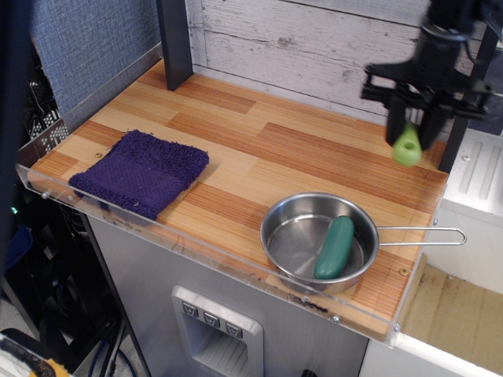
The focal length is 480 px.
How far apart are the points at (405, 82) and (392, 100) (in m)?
0.020
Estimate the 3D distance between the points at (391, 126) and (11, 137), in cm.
33.6
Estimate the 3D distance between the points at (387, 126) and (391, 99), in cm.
2.6
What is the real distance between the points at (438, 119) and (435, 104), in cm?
1.3
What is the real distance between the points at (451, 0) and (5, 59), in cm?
30.9
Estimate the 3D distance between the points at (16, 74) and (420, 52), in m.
0.313
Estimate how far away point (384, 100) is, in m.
0.409
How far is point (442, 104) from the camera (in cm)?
38.8
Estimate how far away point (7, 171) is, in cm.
14.6
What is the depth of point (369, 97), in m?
0.412
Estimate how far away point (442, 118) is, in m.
0.395
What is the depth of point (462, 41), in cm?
34.7
